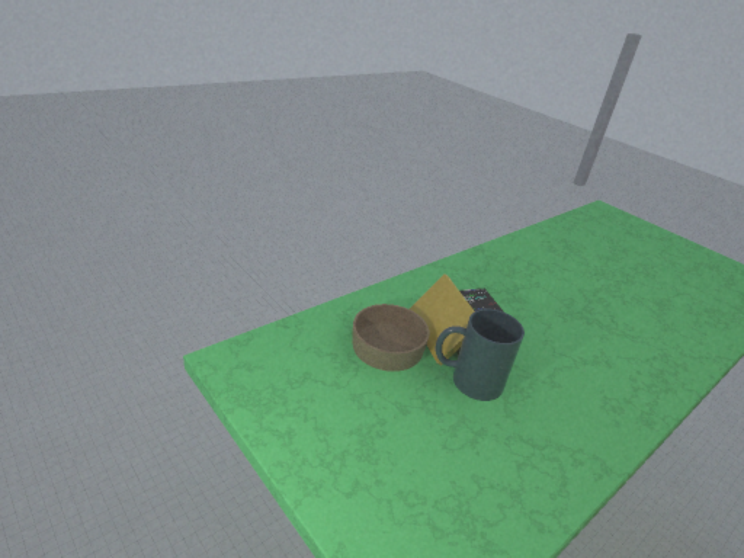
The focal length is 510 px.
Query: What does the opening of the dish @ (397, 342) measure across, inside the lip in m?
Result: 0.111
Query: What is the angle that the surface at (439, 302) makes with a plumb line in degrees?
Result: 37
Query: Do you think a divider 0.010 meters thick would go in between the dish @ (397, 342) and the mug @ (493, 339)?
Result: Yes.
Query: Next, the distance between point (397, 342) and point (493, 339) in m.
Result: 0.151
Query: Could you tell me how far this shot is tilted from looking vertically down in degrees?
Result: 56
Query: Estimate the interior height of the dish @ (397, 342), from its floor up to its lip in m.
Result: 0.036
